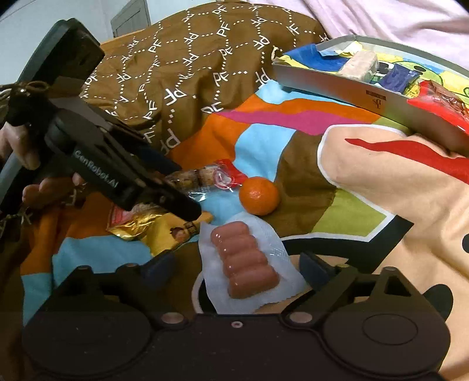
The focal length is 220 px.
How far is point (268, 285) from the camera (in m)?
0.128
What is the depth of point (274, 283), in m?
0.129
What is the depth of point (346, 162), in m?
0.155
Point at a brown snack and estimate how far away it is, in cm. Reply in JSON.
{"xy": [259, 278], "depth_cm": 12.7}
